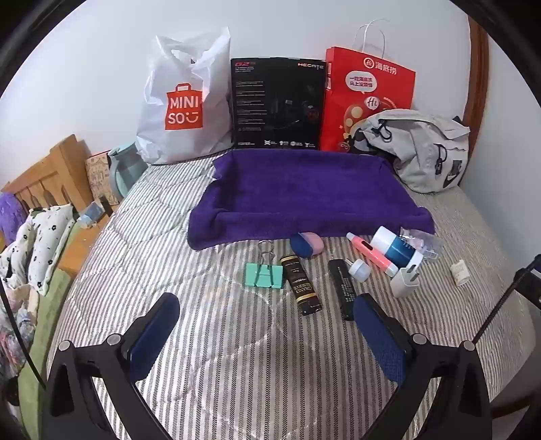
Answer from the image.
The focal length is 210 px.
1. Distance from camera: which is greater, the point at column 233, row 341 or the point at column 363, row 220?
I think the point at column 363, row 220.
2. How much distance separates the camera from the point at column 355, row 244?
It's about 26.6 cm away.
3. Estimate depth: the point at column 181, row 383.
Looks like 15.2 cm.
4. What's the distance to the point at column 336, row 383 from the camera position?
About 15.2 cm.
